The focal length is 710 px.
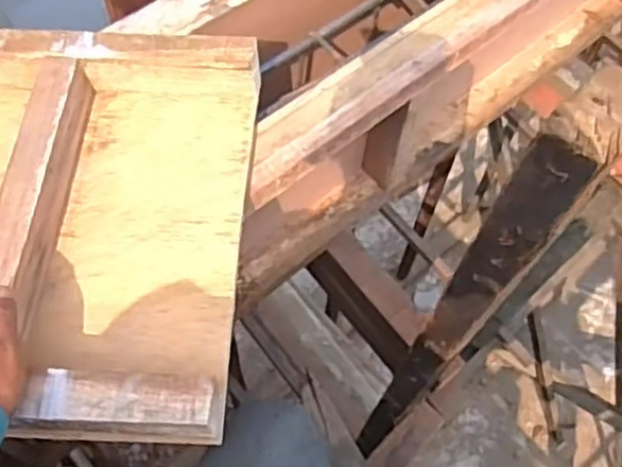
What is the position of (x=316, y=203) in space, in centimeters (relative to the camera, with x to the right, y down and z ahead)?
(0.9, -4.5, 103.4)

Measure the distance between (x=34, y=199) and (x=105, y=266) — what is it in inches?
3.48

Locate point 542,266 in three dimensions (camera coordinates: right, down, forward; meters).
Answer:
(0.567, 0.080, 1.709)

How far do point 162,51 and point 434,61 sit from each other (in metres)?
0.319

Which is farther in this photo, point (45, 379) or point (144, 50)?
point (144, 50)

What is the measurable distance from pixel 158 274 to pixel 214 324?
7.6cm

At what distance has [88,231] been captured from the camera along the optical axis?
692 millimetres

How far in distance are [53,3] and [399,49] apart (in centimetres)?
175.2

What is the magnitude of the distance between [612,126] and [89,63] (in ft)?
1.801

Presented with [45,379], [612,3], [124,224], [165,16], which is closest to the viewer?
[45,379]

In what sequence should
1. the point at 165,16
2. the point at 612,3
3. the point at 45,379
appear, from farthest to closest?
the point at 612,3 > the point at 165,16 > the point at 45,379

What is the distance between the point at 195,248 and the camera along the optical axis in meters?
0.682

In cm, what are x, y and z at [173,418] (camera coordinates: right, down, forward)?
(-10.5, 14.2, 55.6)

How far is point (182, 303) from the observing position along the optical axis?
656 millimetres

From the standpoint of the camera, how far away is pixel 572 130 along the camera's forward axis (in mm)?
370

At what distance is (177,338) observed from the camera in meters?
0.637

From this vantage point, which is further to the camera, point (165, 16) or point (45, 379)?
point (165, 16)

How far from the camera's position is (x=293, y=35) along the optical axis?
0.961 m

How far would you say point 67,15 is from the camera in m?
2.285

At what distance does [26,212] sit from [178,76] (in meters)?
0.210

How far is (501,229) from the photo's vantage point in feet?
1.575

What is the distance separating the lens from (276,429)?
0.647 metres
